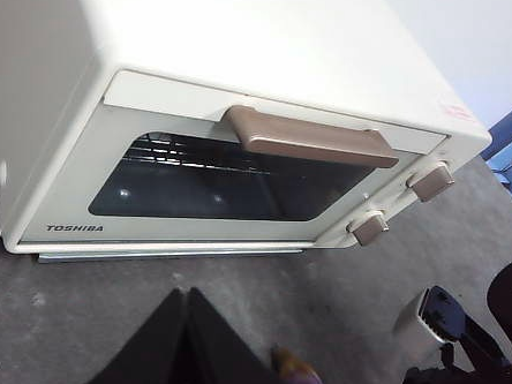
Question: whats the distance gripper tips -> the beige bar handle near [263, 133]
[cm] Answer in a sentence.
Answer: The beige bar handle near [263, 133] lies roughly 17.3 centimeters from the fingertips.

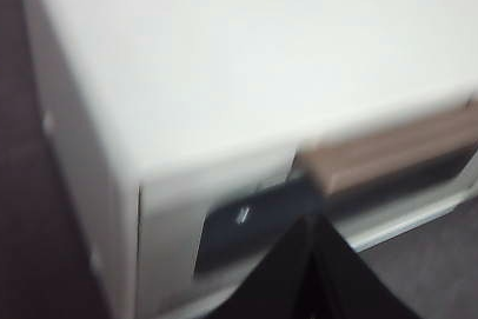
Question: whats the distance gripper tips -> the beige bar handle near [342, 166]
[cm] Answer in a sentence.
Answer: The beige bar handle near [342, 166] lies roughly 12.4 centimeters from the fingertips.

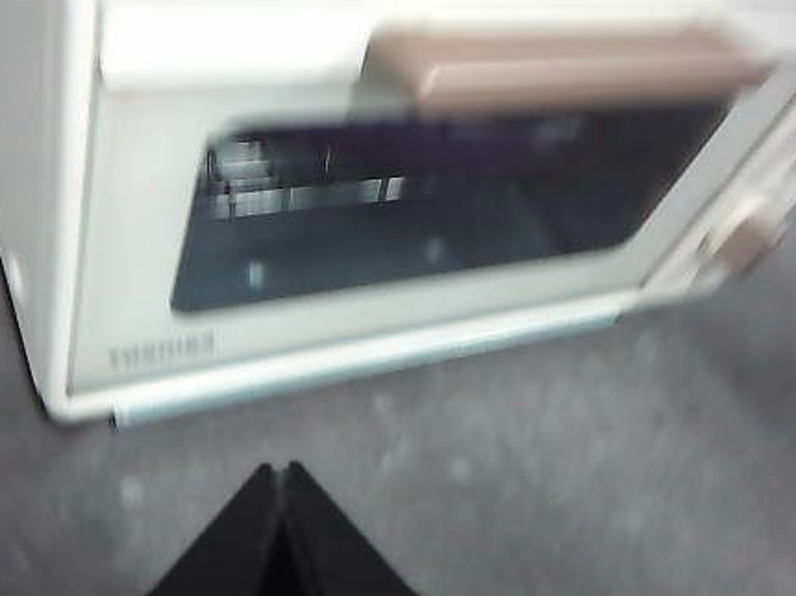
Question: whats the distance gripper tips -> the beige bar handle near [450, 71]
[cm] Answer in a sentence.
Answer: The beige bar handle near [450, 71] lies roughly 13.7 centimeters from the fingertips.

